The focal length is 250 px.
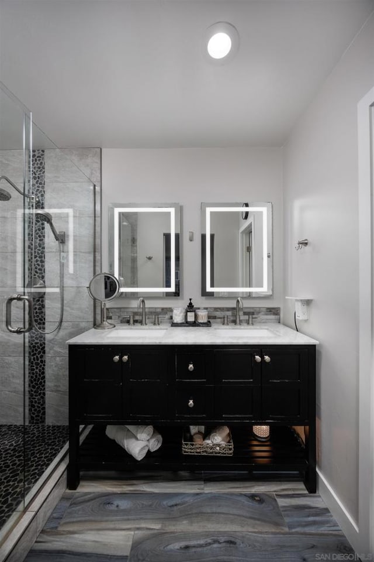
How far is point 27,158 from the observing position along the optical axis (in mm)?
1334

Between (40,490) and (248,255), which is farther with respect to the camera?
(248,255)

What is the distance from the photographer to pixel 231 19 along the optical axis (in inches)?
44.4

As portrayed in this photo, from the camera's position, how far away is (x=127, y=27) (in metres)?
1.16

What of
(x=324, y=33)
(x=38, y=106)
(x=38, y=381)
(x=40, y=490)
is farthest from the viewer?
(x=38, y=381)

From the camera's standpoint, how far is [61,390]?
2.07 m

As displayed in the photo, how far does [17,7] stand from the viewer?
3.55 feet

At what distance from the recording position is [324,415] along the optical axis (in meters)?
1.53

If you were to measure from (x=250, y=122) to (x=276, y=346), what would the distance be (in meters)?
1.59

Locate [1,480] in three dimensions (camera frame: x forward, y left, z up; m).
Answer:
(1.19, 0.87, -0.94)

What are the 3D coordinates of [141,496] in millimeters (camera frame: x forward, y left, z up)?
(1519, 276, -1293)

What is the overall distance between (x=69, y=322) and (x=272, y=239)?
5.96 ft

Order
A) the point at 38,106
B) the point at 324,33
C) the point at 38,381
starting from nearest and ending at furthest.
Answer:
the point at 324,33 → the point at 38,106 → the point at 38,381

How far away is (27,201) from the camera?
134cm

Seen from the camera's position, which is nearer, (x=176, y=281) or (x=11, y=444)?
(x=11, y=444)

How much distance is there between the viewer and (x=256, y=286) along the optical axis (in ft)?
7.16

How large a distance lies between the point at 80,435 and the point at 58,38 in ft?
8.08

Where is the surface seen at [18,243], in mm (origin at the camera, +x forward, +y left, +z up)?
(1271, 847, 189)

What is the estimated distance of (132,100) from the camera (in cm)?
162

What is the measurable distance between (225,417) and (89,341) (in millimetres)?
970

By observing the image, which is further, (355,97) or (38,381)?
(38,381)

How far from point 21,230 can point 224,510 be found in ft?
6.18

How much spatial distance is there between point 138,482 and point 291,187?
2365 mm
